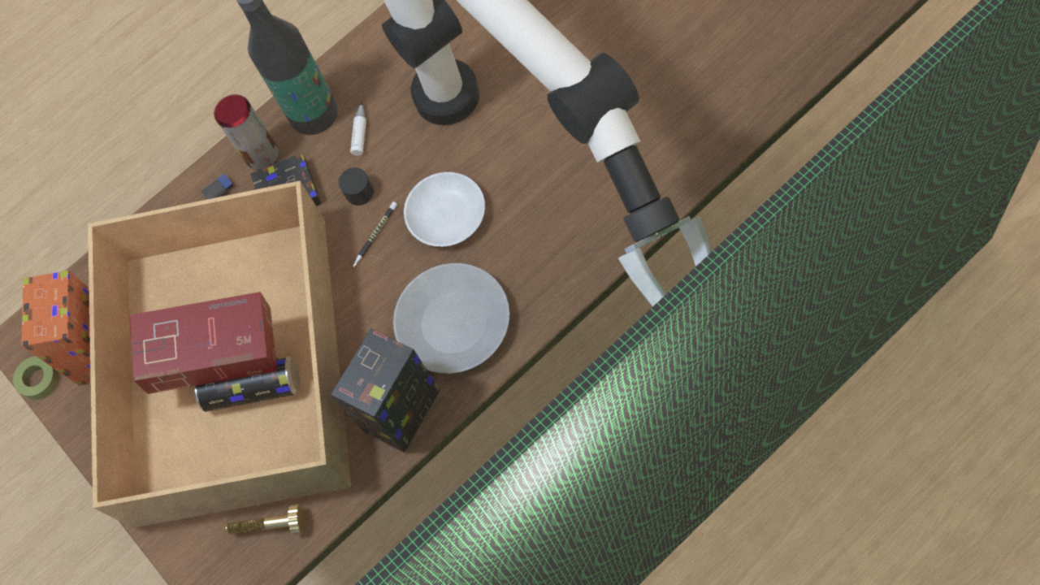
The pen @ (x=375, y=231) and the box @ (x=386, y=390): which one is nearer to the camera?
the box
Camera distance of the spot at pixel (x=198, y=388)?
1.71 meters
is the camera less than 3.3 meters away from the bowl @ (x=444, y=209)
yes
